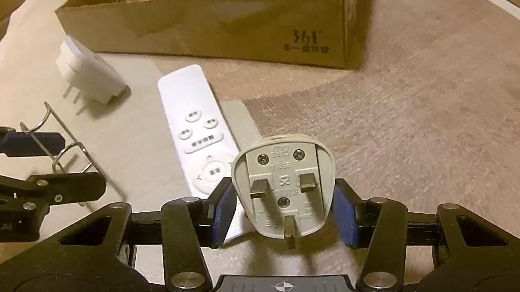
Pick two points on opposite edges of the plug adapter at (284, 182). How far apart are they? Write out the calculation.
True size: about 4.3 cm
Edges: (280, 136), (289, 238)
Apparent size = sqrt((289 - 280)^2 + (238 - 136)^2) = 102 px
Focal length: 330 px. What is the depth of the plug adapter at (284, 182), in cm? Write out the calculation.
Depth = focal length * true size / apparent size = 330 * 4.3 / 102 = 13.9 cm
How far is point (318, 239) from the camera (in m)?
0.171
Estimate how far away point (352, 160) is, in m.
0.204
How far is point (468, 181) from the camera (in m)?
0.178
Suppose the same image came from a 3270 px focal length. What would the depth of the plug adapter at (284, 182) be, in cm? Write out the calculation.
Depth = focal length * true size / apparent size = 3270 * 4.3 / 102 = 137.9 cm
